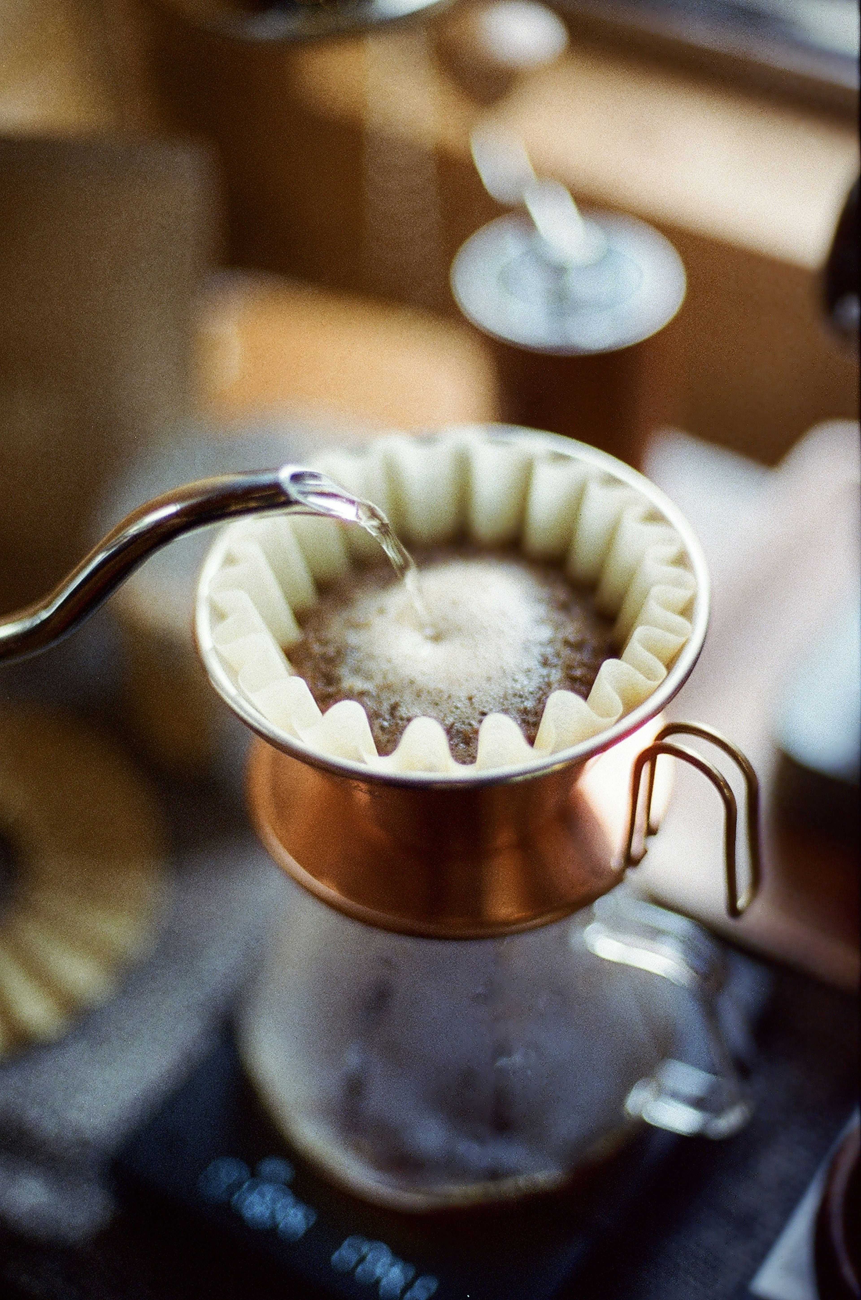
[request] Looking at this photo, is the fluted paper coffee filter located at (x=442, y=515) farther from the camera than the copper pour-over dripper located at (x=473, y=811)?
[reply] Yes.
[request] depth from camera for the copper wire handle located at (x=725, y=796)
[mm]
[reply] Roughly 381 mm.
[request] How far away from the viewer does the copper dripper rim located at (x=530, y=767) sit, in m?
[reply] Roughly 0.354 m.
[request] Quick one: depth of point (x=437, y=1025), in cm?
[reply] Roughly 44.4 cm.
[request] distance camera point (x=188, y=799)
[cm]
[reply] Roughly 64.9 cm.
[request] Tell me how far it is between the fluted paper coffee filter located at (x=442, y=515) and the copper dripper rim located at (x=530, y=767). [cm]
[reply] Roughly 10.9 cm.
